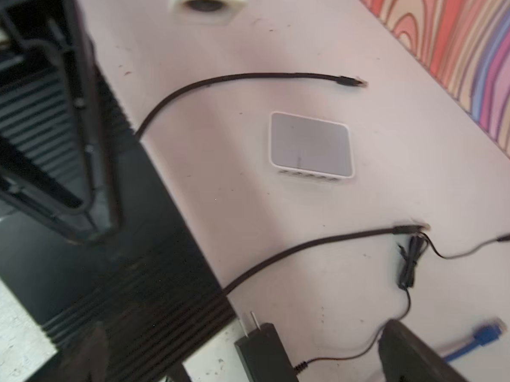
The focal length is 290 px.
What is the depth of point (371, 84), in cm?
42.7
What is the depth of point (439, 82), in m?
0.48
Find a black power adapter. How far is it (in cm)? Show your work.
Location: (268, 367)
Edges: (244, 367), (285, 350)
Size in pixels = sqrt((285 - 244)^2 + (367 - 350)^2) = 44 px
Actual size: about 3.6 cm
Depth = focal length * actual size / size in pixels = 290 * 3.6 / 44 = 23.7 cm
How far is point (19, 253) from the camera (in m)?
0.10
